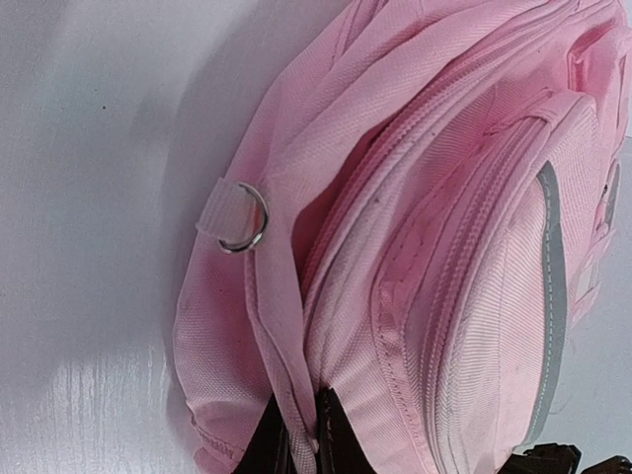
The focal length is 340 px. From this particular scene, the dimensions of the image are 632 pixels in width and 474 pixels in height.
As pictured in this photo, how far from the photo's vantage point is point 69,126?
0.218ft

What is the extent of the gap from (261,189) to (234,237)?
1.3 centimetres

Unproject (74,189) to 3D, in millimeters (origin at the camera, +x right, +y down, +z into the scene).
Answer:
(-60, -11, 72)

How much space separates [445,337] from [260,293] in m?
0.048

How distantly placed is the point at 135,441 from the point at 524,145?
0.543 feet

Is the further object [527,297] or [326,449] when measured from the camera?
[527,297]

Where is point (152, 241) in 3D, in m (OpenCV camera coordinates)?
(-0.045, 0.003, 0.091)

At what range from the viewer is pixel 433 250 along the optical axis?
3.25 inches

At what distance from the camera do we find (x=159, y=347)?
0.327ft

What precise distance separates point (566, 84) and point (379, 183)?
12.7 centimetres

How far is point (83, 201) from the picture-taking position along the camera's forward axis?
0.243 feet

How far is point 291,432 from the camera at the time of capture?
70 millimetres

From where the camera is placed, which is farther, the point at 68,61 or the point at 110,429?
the point at 110,429

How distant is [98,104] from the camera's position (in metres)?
0.070

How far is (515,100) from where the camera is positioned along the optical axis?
9.7 centimetres

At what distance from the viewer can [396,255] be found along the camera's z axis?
90 millimetres
